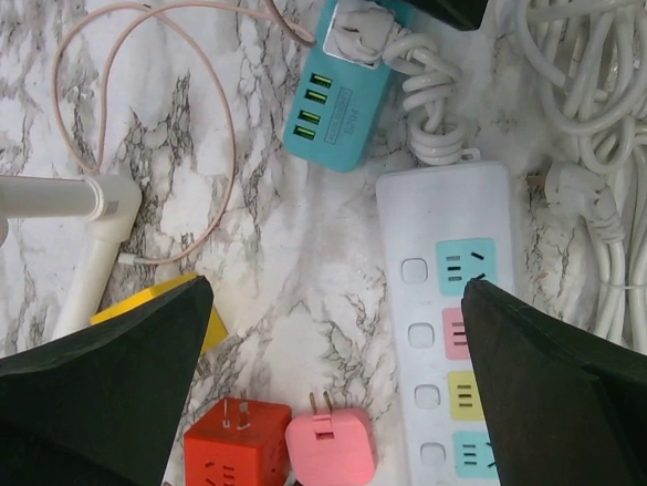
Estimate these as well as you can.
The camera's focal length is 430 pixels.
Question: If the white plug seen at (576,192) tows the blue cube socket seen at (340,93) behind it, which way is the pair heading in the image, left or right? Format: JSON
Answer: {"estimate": "right"}

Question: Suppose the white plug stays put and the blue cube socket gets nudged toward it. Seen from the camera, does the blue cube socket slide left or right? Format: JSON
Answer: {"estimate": "right"}

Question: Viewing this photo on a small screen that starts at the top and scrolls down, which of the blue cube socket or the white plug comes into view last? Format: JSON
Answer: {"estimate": "the white plug"}

